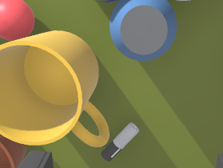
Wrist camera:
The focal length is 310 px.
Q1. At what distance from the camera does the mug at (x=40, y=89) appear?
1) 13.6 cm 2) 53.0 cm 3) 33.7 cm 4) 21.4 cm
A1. 3

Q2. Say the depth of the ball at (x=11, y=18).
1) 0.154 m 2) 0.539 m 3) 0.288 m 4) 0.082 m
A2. 3

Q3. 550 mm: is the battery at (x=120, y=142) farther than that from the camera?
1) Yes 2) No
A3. 2

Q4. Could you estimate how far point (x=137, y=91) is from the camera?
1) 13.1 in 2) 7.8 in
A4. 1

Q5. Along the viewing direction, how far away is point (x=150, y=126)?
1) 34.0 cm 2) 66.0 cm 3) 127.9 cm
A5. 1

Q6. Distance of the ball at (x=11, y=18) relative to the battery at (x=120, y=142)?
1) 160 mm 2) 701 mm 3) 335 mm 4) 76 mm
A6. 1

